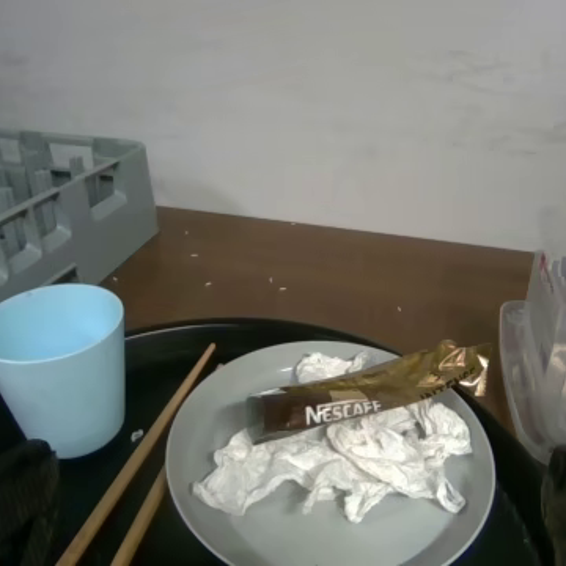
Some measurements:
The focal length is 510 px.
### As the wrist camera sees it, which direction, left or right, brings the gripper toward contact with the blue cup?
left

### If this image were rotated 180 degrees, which side of the blue cup would the gripper be on, left or right?
left

